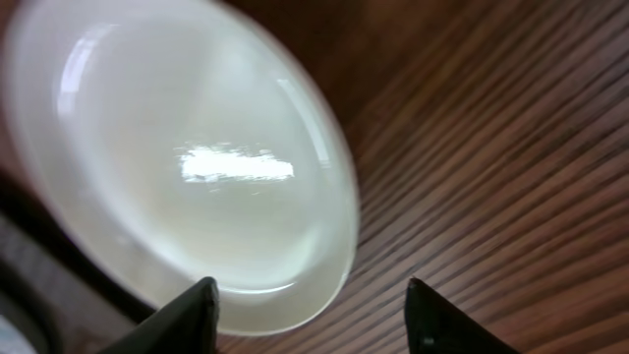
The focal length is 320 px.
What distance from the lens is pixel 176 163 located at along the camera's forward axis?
0.549 ft

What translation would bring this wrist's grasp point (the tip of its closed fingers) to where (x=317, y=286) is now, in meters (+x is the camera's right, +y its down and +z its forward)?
(0.004, 0.024, 0.076)

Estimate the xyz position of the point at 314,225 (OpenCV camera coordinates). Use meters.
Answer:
(0.001, 0.025, 0.158)

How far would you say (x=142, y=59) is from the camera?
14.7cm

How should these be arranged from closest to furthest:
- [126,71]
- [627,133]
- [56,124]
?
[627,133] < [126,71] < [56,124]

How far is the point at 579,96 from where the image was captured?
0.103 meters

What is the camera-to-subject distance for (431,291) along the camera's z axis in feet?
0.267

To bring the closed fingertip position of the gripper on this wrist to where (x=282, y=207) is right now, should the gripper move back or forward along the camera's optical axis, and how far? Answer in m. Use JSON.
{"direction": "forward", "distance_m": 0.064}

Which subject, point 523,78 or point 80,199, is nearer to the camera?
point 523,78

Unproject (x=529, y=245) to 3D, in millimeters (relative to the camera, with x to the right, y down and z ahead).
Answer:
(89, 29, 130)

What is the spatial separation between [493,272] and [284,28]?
0.136m

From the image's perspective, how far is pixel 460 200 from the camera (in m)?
0.131

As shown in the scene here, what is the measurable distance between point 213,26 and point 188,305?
0.354 feet

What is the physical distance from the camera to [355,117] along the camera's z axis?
0.129 meters

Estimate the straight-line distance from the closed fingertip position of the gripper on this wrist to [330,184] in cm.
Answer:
6.0

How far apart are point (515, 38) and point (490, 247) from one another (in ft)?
0.271

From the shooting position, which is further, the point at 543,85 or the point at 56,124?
the point at 56,124

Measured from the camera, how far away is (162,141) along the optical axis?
164 millimetres

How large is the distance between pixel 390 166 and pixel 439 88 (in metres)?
0.036

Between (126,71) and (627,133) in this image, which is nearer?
(627,133)

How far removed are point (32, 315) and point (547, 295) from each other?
0.411 m

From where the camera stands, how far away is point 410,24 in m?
0.109

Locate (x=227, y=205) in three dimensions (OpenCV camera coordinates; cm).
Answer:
(-4.5, 1.5, 16.9)

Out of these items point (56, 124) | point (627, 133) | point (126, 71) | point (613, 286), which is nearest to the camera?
point (627, 133)

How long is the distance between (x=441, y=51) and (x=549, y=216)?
0.077 meters

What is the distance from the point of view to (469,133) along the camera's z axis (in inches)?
4.66

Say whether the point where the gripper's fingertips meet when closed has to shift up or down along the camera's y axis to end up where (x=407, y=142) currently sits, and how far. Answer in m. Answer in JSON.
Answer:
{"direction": "up", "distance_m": 0.048}
